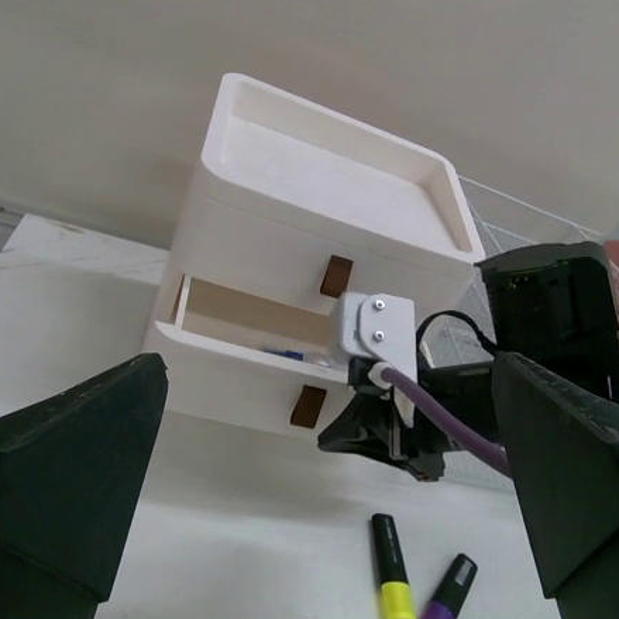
[request] Which way does the purple highlighter located at (x=434, y=614) travel if it's shoved inward, toward the photo's middle, right or left?
[reply] Left
[request] If the robot shifts sideways to the camera's right, does it go away from or toward the purple highlighter located at (x=434, y=614)?
[reply] Toward
